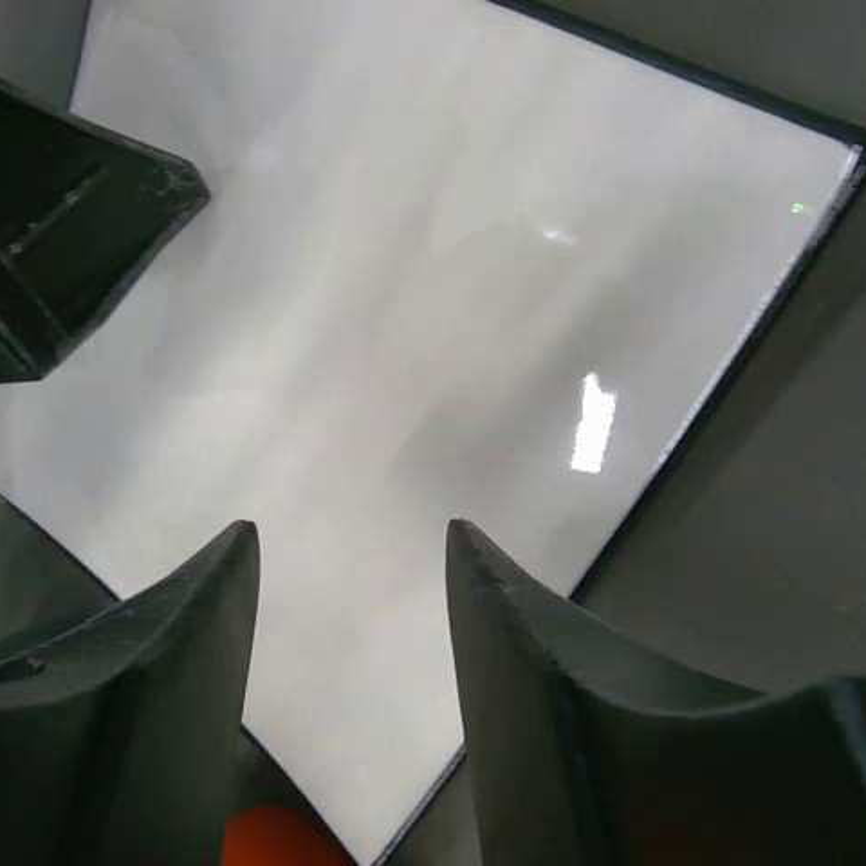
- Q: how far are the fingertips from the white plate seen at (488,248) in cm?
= 8.4
